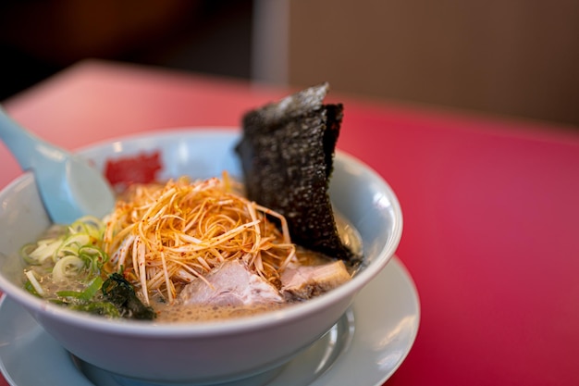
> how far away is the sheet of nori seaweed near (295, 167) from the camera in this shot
44.7 centimetres
